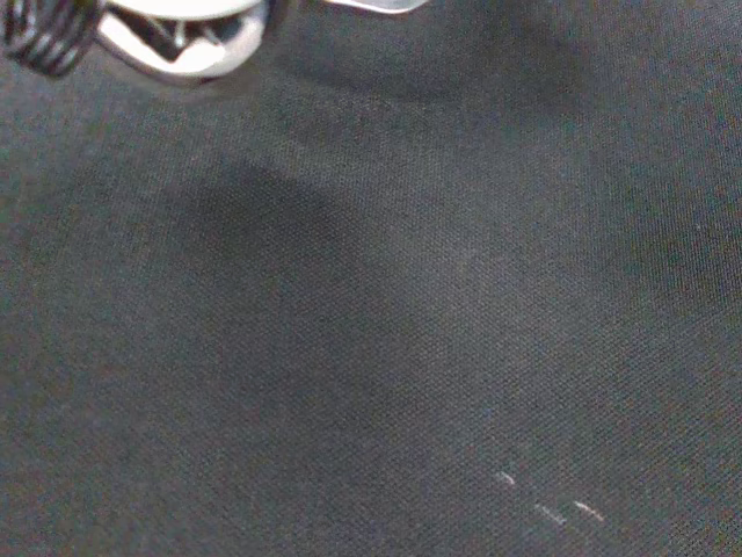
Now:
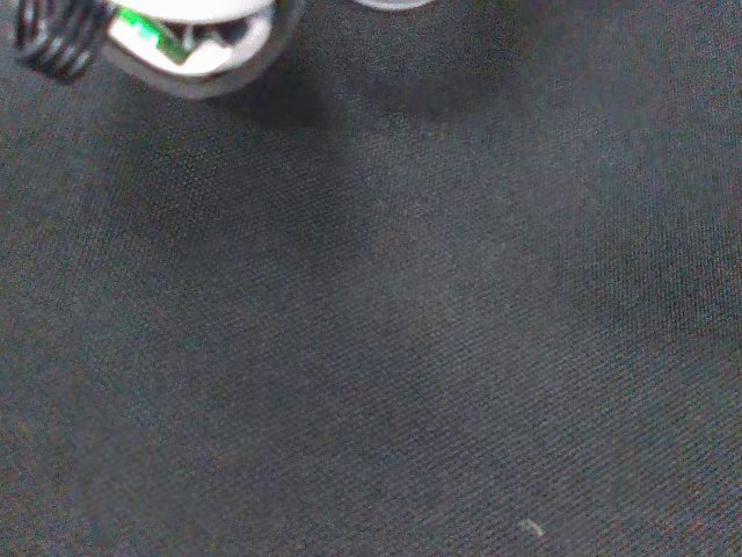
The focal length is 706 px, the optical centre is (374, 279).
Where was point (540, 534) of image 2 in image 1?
[512, 482]
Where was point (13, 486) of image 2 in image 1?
[91, 469]
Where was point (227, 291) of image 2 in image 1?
[249, 303]
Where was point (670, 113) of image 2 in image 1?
[613, 126]
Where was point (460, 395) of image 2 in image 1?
[444, 375]
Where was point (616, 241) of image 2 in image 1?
[568, 240]
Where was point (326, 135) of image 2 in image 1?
[321, 165]
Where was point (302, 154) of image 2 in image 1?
[302, 184]
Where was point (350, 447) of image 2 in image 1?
[357, 422]
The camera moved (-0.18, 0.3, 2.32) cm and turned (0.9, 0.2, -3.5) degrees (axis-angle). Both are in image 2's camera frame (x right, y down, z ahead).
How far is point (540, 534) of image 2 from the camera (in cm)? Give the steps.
Same point in image 1: (512, 482)
Lens distortion: small
Without the rotation = (512, 482) rotated by (-0.9, -0.2, 3.5) degrees = (497, 502)
Parallax in x = 497 - 540 = -43 px
Pixels from centre = 497 - 374 = 123 px
Depth = (focal length · move right - pixels from centre · move ahead) / parallax = (706 · (-0.18) - 123 · 2.32) / (-43) = (-127.08 - 285.36) / (-43) = -412.44 / (-43) = 9.6 cm
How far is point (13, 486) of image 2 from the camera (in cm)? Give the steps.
Same point in image 1: (91, 469)
Lens distortion: small
Without the rotation = (91, 469) rotated by (-0.9, -0.2, 3.5) degrees = (75, 463)
Parallax in x = 75 - 13 = 62 px
Pixels from centre = 75 - 374 = -299 px
Depth = (focal length · move right - pixels from centre · move ahead) / parallax = (706 · (-0.18) - (-299) · 2.32) / 62 = (-127.08 - (-693.68)) / 62 = 566.6 / 62 = 9.1 cm
